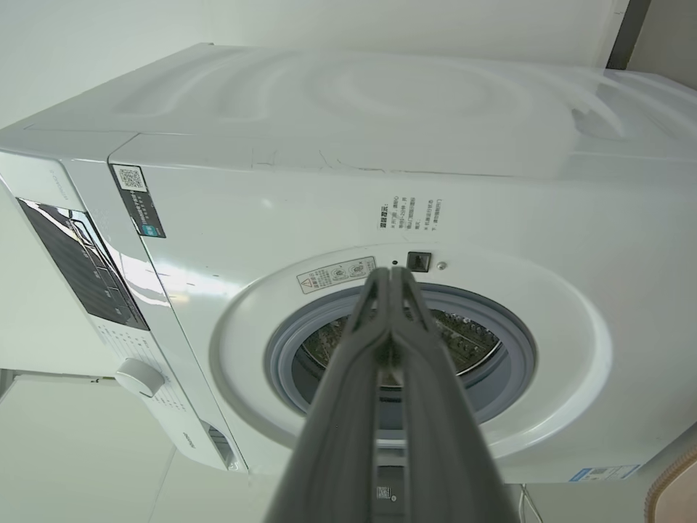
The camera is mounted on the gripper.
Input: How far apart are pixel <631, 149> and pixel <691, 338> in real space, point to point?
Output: 9.0 inches
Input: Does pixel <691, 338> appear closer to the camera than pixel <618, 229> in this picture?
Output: nope
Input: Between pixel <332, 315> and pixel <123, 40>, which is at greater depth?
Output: pixel <123, 40>
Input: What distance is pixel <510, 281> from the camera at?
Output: 13.4 inches
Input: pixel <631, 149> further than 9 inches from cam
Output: yep
